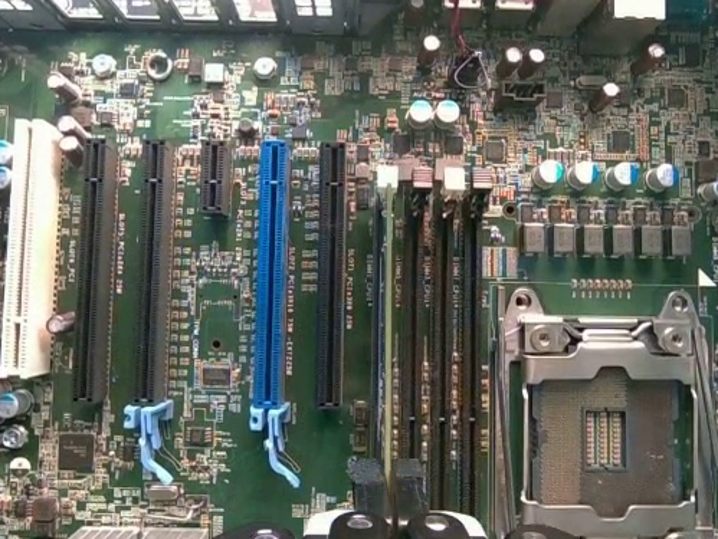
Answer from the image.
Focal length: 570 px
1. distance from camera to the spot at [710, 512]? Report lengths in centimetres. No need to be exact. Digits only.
20
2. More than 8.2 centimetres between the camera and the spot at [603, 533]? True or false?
true
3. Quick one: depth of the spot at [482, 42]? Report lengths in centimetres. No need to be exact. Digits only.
21
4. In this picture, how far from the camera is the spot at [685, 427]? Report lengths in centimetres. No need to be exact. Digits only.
20
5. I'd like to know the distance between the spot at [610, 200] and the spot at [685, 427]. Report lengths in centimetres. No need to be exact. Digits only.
8
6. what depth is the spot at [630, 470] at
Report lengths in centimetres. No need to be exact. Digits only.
20
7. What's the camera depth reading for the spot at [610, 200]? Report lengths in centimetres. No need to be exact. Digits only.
20
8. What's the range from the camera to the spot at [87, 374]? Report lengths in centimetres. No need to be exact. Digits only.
19
